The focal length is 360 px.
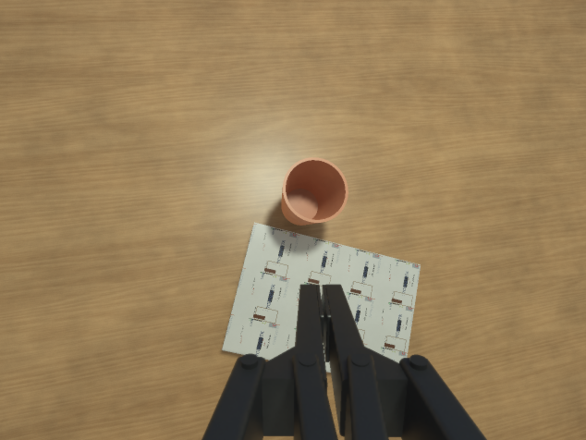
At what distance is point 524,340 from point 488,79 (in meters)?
0.375

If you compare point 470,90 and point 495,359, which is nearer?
point 495,359

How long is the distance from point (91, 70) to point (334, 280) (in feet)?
1.269

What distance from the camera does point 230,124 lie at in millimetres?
461

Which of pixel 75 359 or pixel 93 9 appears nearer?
pixel 75 359

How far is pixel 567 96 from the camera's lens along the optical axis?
56.5 centimetres

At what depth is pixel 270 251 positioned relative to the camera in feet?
1.410

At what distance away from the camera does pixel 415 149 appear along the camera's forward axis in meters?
0.502

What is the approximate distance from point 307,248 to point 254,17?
0.320m

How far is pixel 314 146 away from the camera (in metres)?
0.476

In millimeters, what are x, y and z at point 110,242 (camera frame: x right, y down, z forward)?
(-206, 26, 411)

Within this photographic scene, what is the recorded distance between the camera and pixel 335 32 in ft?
1.677

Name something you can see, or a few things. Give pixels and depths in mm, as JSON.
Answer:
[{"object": "cup", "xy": [313, 191], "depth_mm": 454}, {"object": "book", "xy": [318, 262], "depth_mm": 438}]

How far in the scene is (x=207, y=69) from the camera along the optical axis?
0.468 metres

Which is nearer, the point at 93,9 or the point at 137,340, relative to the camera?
the point at 137,340

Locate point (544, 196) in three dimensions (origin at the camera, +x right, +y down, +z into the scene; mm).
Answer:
(363, -34, 526)

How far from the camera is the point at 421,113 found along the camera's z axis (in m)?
0.513

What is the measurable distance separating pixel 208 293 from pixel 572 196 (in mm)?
533
